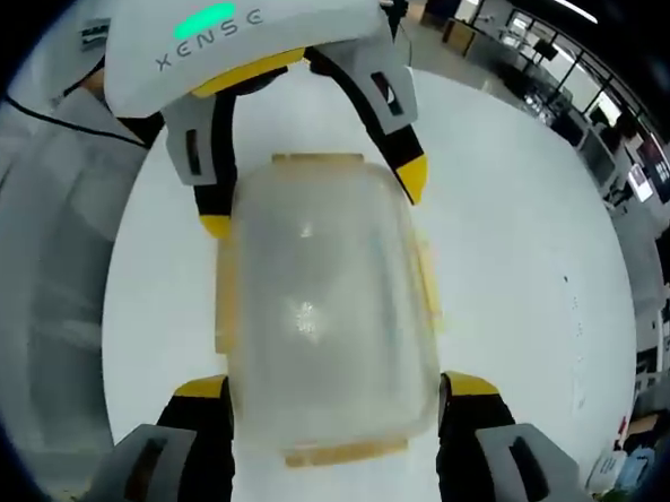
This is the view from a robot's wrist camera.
camera-to-pixel (433, 227) distance = 23 centimeters.
deeper object, pixel (476, 317) vs pixel (276, 265) = Pixel (476, 317).
Euclidean distance pixel (433, 227) to pixel (276, 265) = 16 centimeters.
closer: pixel (363, 197) or pixel (297, 418) = Pixel (297, 418).
